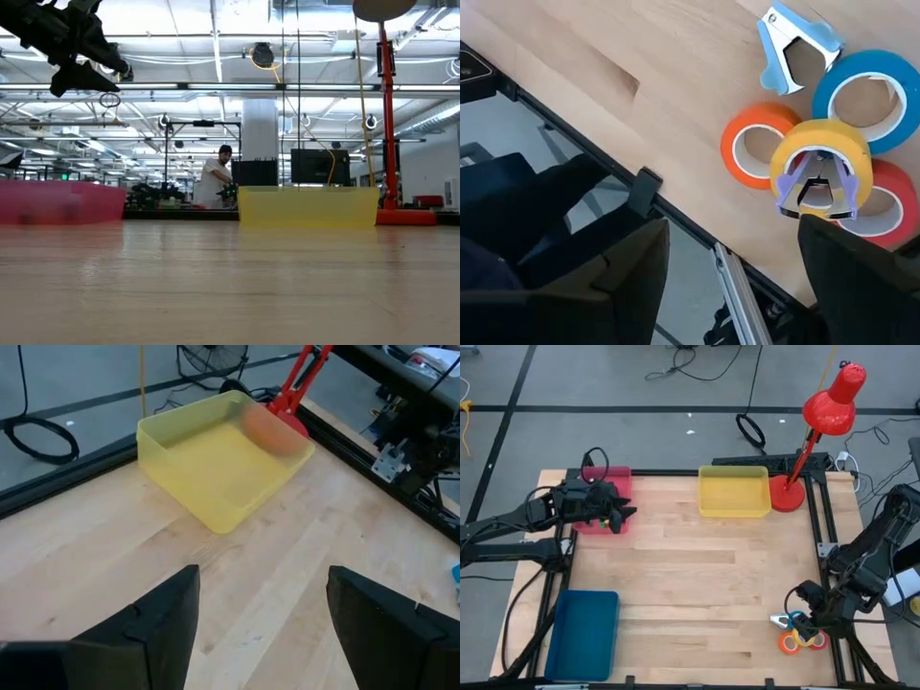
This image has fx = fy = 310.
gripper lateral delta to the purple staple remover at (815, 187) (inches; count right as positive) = 2.3
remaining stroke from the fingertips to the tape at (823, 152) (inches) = 3.4
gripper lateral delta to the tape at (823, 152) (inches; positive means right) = 2.4
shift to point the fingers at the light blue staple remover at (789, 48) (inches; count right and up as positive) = (1.8, 2.4)
